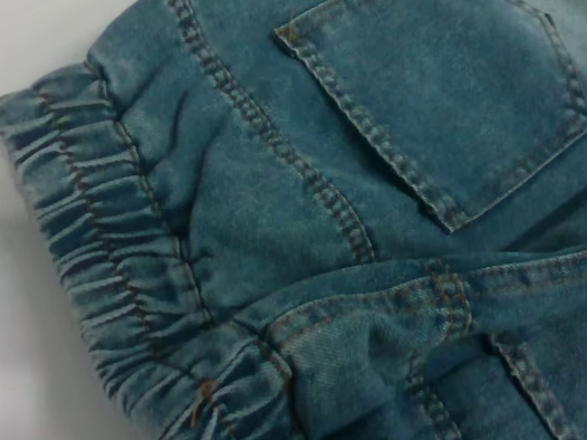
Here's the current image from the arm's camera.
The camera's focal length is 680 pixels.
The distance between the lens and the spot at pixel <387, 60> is 0.36 meters.
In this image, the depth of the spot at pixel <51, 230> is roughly 0.27 meters.
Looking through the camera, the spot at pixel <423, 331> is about 0.26 meters away.
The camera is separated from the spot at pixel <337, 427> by 0.25 meters.
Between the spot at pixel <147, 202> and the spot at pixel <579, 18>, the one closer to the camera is the spot at pixel <147, 202>.
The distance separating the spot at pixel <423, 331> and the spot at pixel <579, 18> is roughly 0.25 meters.
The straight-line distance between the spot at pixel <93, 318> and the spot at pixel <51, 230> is 0.04 meters.
